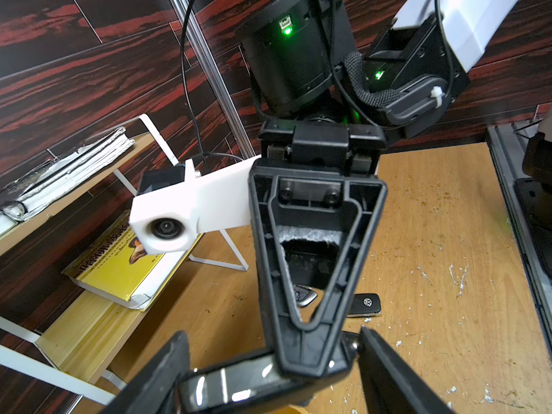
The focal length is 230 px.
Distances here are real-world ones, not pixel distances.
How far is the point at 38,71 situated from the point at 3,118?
10.2 cm

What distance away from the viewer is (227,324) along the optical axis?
453 mm

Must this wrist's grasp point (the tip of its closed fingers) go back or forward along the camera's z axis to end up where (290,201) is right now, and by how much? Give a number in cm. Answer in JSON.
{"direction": "forward", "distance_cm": 2.2}

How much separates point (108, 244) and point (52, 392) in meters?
0.295

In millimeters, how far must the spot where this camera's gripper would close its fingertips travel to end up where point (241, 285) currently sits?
439

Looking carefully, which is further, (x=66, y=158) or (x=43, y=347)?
(x=43, y=347)

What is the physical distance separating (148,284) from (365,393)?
325 millimetres

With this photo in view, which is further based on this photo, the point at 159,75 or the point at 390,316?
the point at 159,75

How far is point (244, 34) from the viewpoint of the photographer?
0.137m

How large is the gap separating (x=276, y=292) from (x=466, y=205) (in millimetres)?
515

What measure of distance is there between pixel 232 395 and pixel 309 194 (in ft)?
0.264

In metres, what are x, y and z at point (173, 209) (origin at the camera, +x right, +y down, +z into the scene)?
(-0.057, 0.002, 0.127)

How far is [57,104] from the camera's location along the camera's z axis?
43.8cm

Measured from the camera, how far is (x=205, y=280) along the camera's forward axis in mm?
563

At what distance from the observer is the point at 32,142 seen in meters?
0.410

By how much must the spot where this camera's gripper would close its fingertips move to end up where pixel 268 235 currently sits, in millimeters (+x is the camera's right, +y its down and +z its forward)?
(-1, -40, 7)

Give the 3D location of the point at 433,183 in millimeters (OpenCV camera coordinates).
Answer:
(347, -49, 523)

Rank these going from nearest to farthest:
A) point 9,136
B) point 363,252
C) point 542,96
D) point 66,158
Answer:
point 363,252 < point 66,158 < point 9,136 < point 542,96

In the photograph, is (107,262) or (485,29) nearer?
(485,29)

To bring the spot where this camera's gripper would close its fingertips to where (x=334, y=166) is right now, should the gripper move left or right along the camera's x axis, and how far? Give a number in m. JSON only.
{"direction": "right", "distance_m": 0.032}

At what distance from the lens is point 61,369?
30.2cm

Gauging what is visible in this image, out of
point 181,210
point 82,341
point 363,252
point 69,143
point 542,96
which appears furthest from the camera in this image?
point 542,96

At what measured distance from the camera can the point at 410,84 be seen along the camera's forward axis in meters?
0.158

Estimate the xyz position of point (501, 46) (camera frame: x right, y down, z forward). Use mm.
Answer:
(455, -305, 484)

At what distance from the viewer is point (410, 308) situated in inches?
14.08

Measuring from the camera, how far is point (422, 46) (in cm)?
15.4

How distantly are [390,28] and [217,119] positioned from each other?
71.6cm
